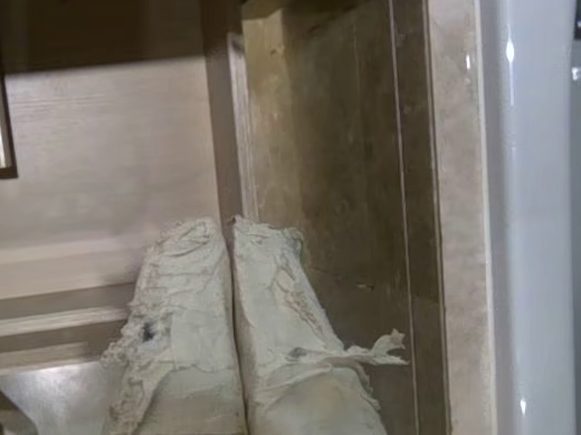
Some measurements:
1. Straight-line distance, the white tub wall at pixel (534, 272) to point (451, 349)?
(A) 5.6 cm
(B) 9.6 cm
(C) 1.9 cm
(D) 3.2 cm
B
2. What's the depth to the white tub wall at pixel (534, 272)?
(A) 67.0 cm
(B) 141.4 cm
A
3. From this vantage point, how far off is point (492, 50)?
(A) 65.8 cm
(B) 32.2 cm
A
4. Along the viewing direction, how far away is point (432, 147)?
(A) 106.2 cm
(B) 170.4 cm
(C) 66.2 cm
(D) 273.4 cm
C
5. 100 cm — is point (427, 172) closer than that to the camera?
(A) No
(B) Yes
B
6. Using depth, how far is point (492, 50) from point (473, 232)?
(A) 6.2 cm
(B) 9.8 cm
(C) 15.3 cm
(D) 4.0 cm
C
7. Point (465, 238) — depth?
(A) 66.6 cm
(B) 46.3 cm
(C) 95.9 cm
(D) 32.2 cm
A
